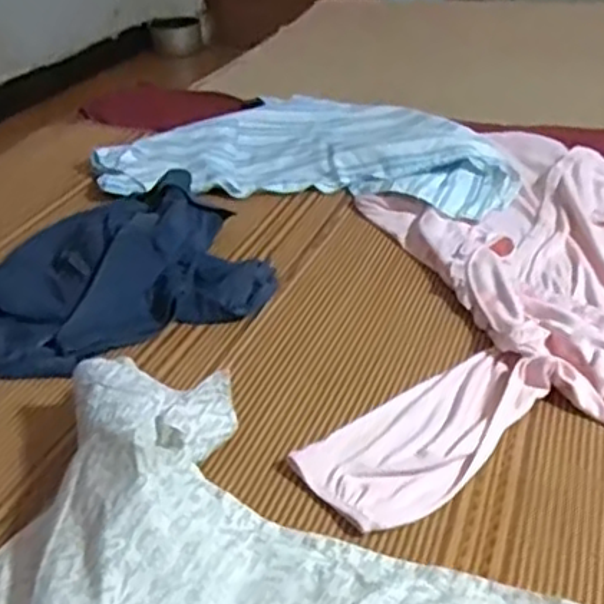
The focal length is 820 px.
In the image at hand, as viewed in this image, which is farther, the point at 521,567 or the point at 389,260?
the point at 389,260

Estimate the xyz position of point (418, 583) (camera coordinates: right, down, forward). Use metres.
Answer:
(0.080, 0.193, 0.578)

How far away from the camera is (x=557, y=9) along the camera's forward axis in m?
1.849

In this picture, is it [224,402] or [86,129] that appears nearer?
[224,402]

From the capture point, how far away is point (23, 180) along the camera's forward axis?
3.845 ft

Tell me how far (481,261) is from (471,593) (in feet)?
1.465

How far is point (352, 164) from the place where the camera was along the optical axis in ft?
3.821

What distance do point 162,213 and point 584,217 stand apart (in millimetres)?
527

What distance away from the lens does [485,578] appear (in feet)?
1.899

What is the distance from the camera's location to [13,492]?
2.293 ft

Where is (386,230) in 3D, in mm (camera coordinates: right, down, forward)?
(109, -93, 1051)

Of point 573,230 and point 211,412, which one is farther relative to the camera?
point 573,230

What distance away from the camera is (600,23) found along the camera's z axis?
1.783 metres

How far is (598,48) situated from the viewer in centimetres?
175.1

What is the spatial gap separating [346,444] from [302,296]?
257mm

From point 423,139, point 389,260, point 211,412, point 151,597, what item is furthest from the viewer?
point 423,139

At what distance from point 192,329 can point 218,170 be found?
0.377 metres

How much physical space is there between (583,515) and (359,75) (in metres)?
1.445

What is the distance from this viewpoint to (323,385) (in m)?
0.817

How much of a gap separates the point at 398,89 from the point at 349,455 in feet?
4.464

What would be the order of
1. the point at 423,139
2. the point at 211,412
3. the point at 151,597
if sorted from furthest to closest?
the point at 423,139 → the point at 211,412 → the point at 151,597

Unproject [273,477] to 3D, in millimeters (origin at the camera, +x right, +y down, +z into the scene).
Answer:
(-23, 144, 693)

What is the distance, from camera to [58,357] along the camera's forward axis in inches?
33.19
